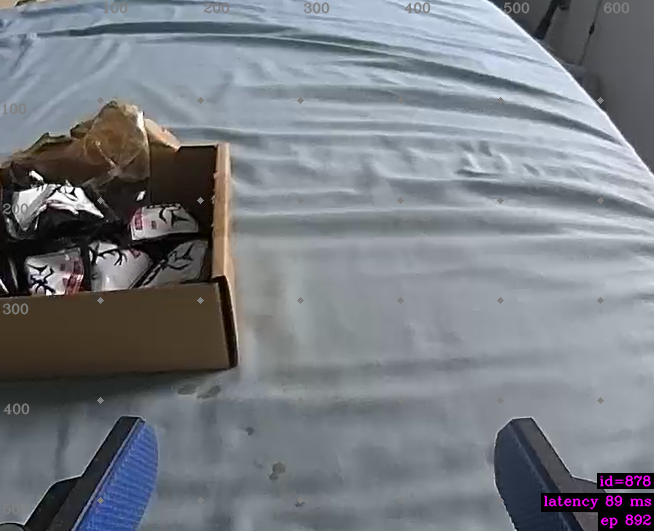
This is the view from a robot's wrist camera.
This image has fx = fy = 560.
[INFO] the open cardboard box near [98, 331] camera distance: 28.9 cm
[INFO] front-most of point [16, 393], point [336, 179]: point [16, 393]
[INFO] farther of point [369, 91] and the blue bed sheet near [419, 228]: point [369, 91]
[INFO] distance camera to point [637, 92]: 120.3 cm
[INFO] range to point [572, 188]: 47.6 cm
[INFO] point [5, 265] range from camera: 29.8 cm
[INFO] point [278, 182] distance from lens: 46.8 cm
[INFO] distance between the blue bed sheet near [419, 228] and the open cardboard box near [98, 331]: 25.2 cm
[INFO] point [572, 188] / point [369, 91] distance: 24.5 cm
